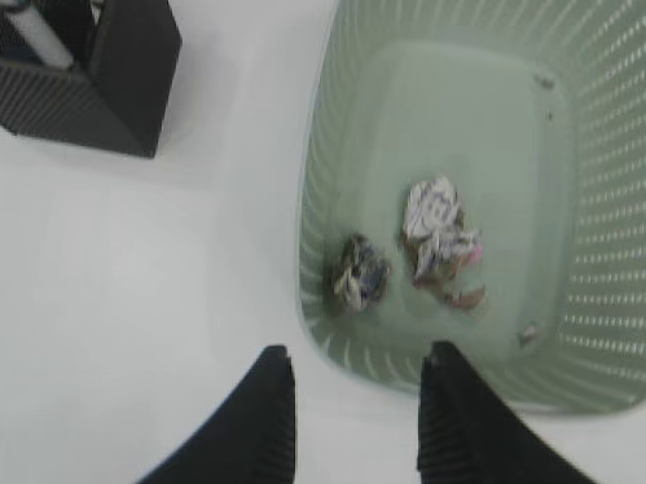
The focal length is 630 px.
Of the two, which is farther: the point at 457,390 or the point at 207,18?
the point at 207,18

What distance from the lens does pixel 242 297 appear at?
1.061 ft

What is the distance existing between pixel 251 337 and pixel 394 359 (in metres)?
0.072

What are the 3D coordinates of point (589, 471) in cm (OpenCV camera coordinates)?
(13.4, 11.5, 31.6)

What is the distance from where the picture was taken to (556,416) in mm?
232

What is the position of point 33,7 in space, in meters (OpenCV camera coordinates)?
(-0.117, -0.095, 0.265)

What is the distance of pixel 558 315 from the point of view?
0.321 metres

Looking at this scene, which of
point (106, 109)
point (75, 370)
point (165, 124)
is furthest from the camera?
point (165, 124)

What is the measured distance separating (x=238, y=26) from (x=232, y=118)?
5.4 cm

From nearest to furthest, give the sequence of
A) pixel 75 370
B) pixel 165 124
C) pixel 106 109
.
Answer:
pixel 106 109
pixel 75 370
pixel 165 124

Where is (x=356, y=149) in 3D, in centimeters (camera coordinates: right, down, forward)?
(1.8, -4.9, 33.6)

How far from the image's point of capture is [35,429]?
30.9cm

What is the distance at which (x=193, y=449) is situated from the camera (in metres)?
0.084

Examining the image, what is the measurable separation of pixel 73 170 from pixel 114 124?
64mm

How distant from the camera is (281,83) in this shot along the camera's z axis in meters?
0.346

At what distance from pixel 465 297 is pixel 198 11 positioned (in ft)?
0.691

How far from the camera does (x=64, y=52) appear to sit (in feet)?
0.949

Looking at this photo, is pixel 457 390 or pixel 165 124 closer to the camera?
pixel 457 390

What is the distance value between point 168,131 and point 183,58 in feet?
0.136

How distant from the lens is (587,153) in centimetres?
33.2

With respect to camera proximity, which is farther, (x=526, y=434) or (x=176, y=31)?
(x=176, y=31)

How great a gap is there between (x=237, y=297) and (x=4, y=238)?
11.6 centimetres

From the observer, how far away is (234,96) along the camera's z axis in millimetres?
343
